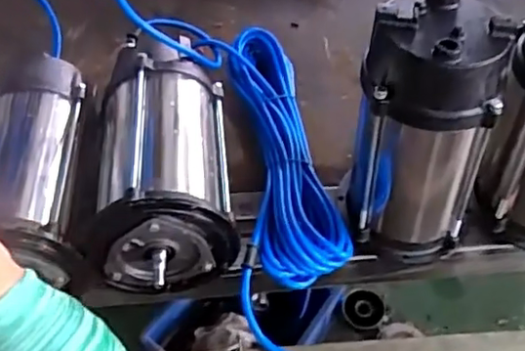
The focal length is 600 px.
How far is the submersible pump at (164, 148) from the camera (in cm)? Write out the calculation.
Endpoints: (165, 44), (138, 293)
Physical size ≈ 26.2 cm
Size in pixels = √((165 − 138)² + (293 − 44)²) = 250 px
Depth = focal length × physical size / size in pixels = 600 × 26.2 / 250 = 62.9 cm
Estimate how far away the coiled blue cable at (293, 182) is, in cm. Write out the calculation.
Endpoints: (236, 39), (317, 279)
Physical size ≈ 30.0 cm
Size in pixels = √((317 − 236)² + (279 − 39)²) = 253 px
Depth = focal length × physical size / size in pixels = 600 × 30.0 / 253 = 71.1 cm
